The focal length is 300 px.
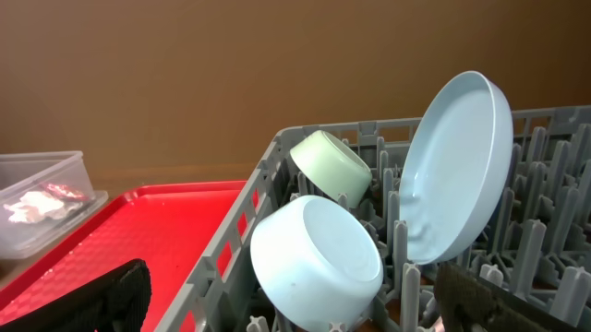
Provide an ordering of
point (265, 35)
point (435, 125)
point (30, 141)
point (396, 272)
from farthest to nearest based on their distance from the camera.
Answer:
point (30, 141) > point (265, 35) > point (435, 125) > point (396, 272)

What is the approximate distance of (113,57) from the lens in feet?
2.000

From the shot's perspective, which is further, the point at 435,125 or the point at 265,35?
the point at 265,35

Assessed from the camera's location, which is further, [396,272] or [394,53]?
[394,53]

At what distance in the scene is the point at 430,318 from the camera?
0.262 m

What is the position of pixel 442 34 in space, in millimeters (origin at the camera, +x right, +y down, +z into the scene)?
(257, -224, 509)

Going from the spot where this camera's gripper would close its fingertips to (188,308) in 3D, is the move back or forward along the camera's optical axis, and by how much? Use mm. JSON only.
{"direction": "forward", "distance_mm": 115}

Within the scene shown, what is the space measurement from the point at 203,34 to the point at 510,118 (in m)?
0.526

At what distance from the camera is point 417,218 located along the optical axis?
342 mm

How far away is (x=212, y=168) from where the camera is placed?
66.0cm

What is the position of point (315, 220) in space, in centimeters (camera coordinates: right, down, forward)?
(1.8, 4.5, 24.1)

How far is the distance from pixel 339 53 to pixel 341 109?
104 millimetres

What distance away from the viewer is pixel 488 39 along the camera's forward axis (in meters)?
0.501

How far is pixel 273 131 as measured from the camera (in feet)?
2.067

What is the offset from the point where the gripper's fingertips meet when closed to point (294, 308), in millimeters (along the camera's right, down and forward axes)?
(1, 68, 119)

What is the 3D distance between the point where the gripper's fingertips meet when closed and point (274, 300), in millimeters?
139

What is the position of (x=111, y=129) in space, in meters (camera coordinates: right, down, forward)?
(-0.418, -0.082, 0.686)

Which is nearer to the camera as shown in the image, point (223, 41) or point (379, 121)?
point (379, 121)

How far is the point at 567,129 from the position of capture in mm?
441

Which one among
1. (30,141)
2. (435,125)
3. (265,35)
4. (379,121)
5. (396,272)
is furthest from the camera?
(30,141)

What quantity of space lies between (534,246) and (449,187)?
0.084 metres

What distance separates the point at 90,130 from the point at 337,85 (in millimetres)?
575

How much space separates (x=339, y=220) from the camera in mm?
263

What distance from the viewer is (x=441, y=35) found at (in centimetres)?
51.0

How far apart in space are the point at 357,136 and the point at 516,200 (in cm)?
23.6

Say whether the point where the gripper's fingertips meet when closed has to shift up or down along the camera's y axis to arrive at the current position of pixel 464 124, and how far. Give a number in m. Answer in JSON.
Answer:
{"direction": "up", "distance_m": 0.076}

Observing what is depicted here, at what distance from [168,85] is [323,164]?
0.430m
